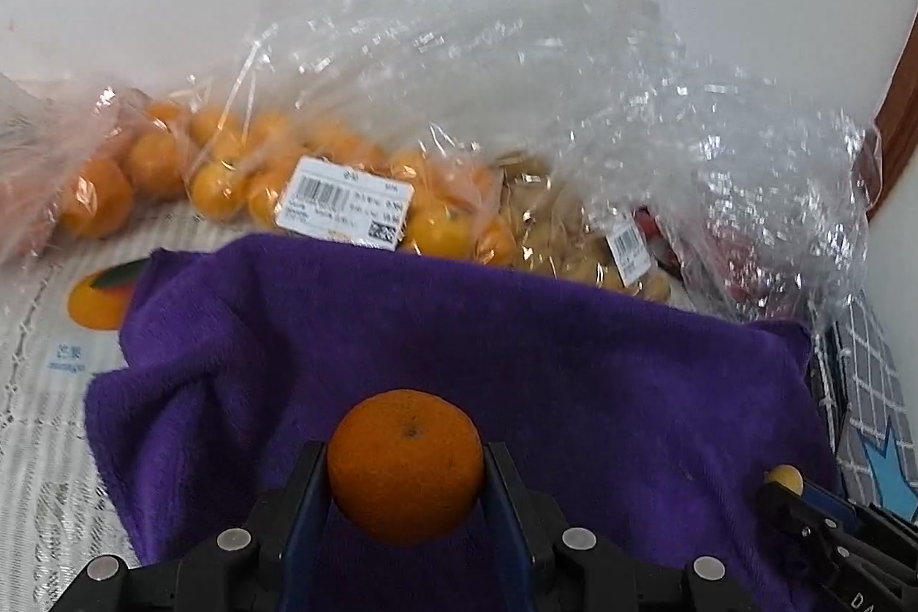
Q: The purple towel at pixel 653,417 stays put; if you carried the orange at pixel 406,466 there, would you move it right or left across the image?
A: right
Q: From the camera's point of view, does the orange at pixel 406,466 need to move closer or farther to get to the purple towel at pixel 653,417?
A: farther
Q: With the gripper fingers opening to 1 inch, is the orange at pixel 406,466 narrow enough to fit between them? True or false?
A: false
